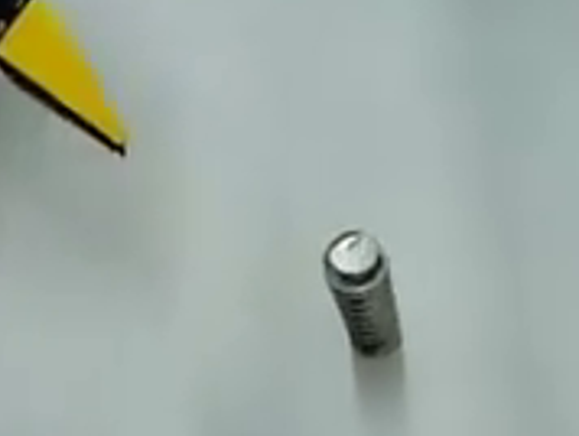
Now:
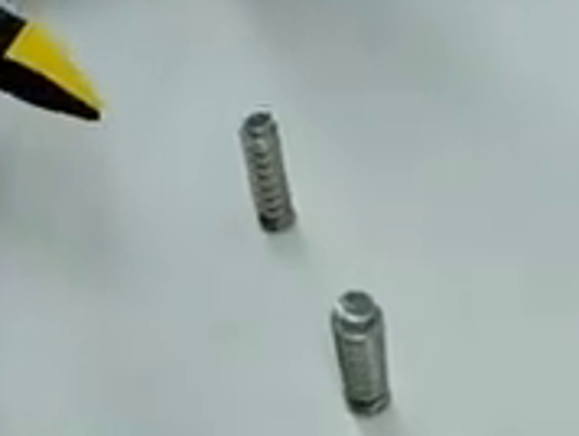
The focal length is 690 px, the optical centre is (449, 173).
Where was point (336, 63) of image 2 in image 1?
[531, 45]
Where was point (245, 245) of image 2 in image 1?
[326, 344]
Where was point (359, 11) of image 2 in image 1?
out of view
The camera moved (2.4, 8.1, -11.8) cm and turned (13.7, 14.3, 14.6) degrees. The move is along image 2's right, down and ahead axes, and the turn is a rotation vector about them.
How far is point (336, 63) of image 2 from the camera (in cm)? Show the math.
Match in image 1: (531, 45)
Lens distortion: small
With the camera's turn undone = (531, 45) rotated by (-13.7, -14.3, -14.6) degrees = (345, 216)
Parallax in y = 216 − 63 = 153 px
Pixels from centre = 216 − 173 = 43 px
Depth = (focal length × move down − pixels from centre × move ahead) ÷ parallax = (690 × 8.1 − 43 × (-11.8)) ÷ 153 = (5589 − (-507.4)) ÷ 153 = 6096.4 ÷ 153 = 39.8 cm
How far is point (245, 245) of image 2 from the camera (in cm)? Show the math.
Match in image 1: (326, 344)
Lens distortion: too large to triangulate
Estimated depth ≈ 29.2 cm
